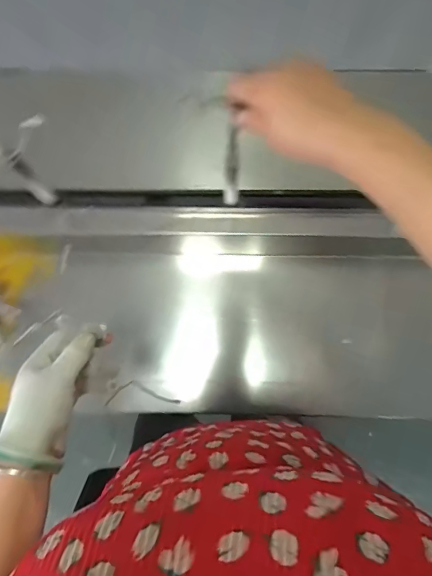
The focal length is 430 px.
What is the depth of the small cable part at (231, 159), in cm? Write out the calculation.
Endpoints: (232, 122), (230, 206)
Actual size: about 10.0 cm
Size in pixels = sqrt((232 - 230)^2 + (206 - 122)^2) = 84 px
Depth = focal length * actual size / size in pixels = 430 * 10.0 / 84 = 51.2 cm
